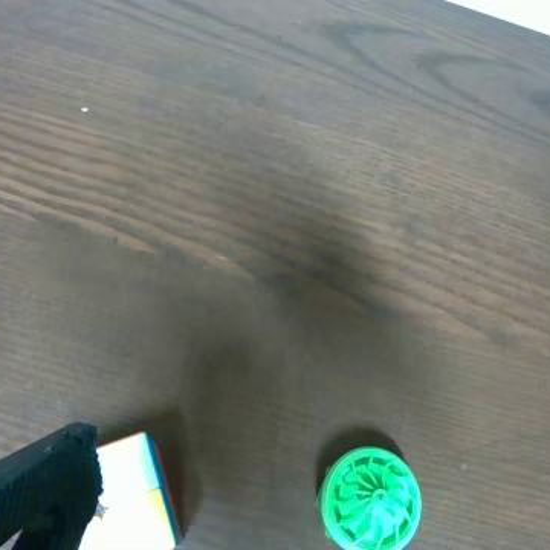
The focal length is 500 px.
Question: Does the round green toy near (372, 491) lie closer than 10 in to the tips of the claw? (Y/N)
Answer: Y.

